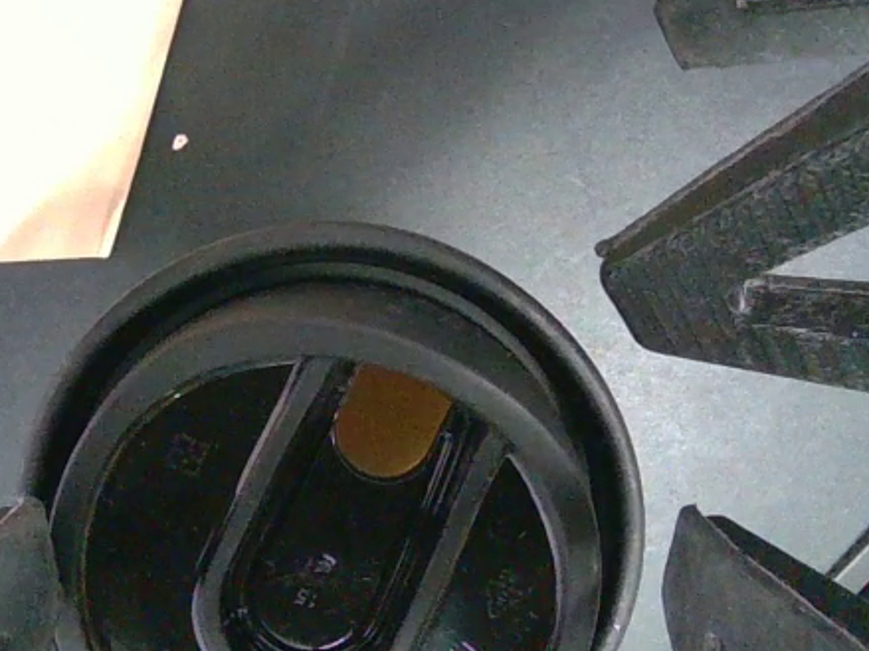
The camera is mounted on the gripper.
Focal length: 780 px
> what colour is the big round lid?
black
> What's the sideways correction so the jaws line up with the lid at <327, 537>?
0.5 cm left.
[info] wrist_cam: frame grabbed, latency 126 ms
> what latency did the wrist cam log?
126 ms
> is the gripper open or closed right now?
it's open, with its fingers spread wide apart.
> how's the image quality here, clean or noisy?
a bit grainy and noisy
